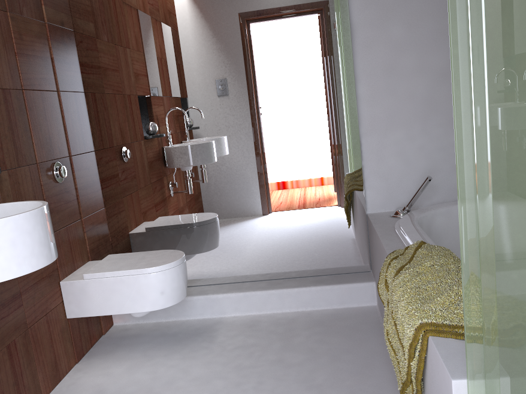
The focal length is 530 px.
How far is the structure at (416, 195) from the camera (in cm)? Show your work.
Endpoints: (432, 178), (395, 217)
Actual size ≈ 27.0 cm
Size in pixels = √((432 − 395)² + (217 − 178)²) = 54 px
Depth = focal length × actual size ÷ size in pixels = 530 × 27.0 ÷ 54 = 265.0 cm
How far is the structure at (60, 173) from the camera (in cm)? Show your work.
Endpoints: (59, 162), (59, 182)
Actual size ≈ 9.8 cm
Size in pixels = 182 − 162 = 20 px
Depth = focal length × actual size ÷ size in pixels = 530 × 9.8 ÷ 20 = 259.7 cm
